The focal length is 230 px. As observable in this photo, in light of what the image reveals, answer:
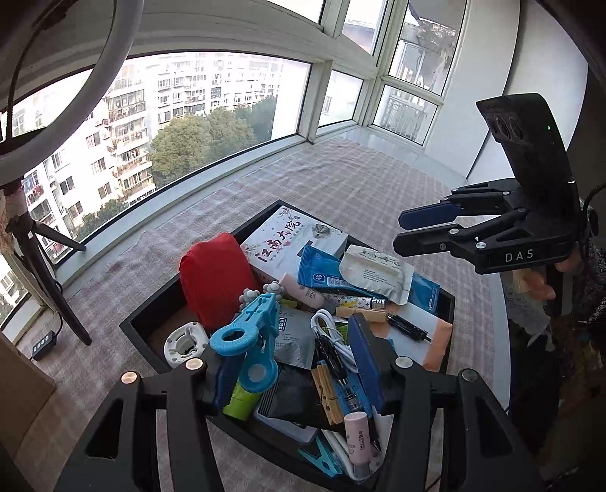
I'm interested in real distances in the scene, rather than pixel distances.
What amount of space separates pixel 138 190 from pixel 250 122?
351 millimetres

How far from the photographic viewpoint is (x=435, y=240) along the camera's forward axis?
140mm

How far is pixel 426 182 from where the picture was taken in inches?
30.95

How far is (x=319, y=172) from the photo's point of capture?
618 millimetres

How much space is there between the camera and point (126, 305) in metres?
0.26

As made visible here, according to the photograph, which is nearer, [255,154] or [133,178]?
[133,178]

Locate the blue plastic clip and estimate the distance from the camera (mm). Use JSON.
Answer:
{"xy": [251, 336], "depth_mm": 86}

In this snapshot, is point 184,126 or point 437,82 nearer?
point 184,126

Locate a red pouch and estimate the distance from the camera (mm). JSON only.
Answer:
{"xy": [213, 274], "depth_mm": 236}

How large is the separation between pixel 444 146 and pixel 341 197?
1.07 metres

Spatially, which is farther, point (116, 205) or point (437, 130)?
point (437, 130)

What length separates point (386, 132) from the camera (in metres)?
1.24

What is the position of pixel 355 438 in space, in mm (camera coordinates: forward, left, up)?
(150, -48, -155)

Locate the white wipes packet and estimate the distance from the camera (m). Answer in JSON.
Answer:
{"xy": [373, 274], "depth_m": 0.272}

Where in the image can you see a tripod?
(41, 257)

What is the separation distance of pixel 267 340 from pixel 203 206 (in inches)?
15.61

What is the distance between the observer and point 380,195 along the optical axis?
60.2 cm

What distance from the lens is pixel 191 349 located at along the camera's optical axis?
7.91 inches

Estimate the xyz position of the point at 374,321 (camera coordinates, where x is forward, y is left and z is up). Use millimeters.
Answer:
(247, -84, -74)

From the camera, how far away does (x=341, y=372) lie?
0.20 m

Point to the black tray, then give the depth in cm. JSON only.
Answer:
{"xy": [151, 309], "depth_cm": 22.6}

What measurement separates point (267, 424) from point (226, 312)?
0.12m
